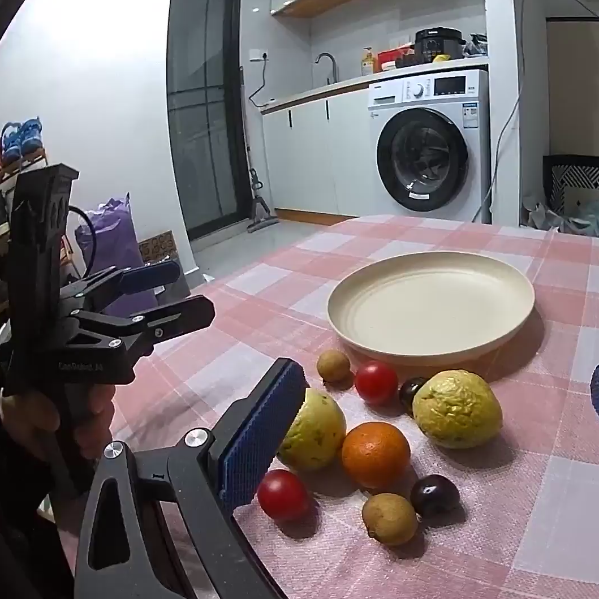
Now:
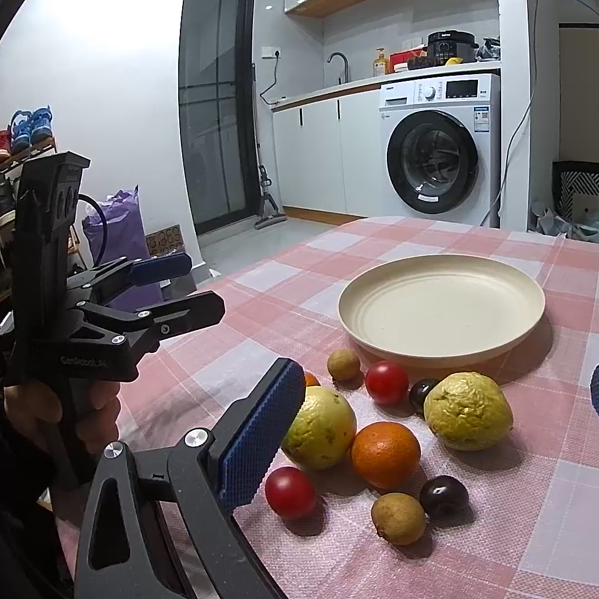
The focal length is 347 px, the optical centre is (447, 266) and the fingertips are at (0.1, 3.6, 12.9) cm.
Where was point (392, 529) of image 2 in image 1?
[382, 530]
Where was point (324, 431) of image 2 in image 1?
[313, 433]
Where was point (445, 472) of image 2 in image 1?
[436, 470]
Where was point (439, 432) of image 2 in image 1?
[428, 431]
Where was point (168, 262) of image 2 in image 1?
[158, 270]
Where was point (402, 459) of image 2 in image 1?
[391, 459]
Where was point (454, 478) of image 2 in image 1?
[444, 477]
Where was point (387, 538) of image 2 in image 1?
[379, 539]
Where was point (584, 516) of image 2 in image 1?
[578, 512]
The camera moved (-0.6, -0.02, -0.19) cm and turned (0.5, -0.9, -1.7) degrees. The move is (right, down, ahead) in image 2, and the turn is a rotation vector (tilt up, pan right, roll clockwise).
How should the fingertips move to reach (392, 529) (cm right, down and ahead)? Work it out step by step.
In image 1: (382, 530)
Lens distortion: too large to triangulate
Depth ≈ 12.5 cm
Right of the camera ≈ -2.6 cm
Down from the camera ≈ 12.2 cm
Offset = (right, down, depth) - fingertips = (-2.6, 12.2, 12.5) - (0.1, 3.6, 12.9) = (-2.7, 8.6, -0.4) cm
Between the fingers? no
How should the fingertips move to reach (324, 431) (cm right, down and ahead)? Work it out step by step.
In image 1: (313, 433)
Lens distortion: too large to triangulate
Depth ≈ 16.1 cm
Right of the camera ≈ -6.6 cm
Down from the camera ≈ 8.8 cm
Offset = (right, down, depth) - fingertips = (-6.6, 8.8, 16.1) - (0.1, 3.6, 12.9) = (-6.7, 5.2, 3.2) cm
Between the fingers? no
